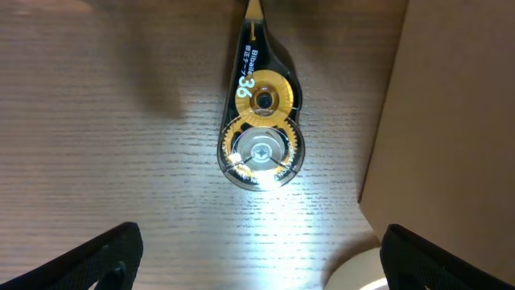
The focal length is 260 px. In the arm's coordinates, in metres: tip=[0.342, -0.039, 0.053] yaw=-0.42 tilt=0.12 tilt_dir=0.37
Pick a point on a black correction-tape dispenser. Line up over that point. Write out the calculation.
Black correction-tape dispenser: pixel (260, 133)
Going straight down, the gripper lands at: (249, 172)
Gap right in the image ≈ 0.005 m
Gap up in the image ≈ 0.022 m
Image right, in the arm's axes = (cos(yaw), sin(yaw)) = (cos(-0.42), sin(-0.42)) = (0.913, -0.408)
Image up, in the arm's axes = (-sin(yaw), cos(yaw)) = (0.408, 0.913)
Move = gap right × image right + gap up × image up = 0.005 × (0.913, -0.408) + 0.022 × (0.408, 0.913) = (0.014, 0.018) m
Goal = tip + move = (0.342, -0.039) + (0.014, 0.018) = (0.356, -0.021) m
Length of the move = √(0.014² + 0.018²) = 0.023 m
Lined up before the move (within 0.02 m)? 0.023 ≥ 0.02, so no
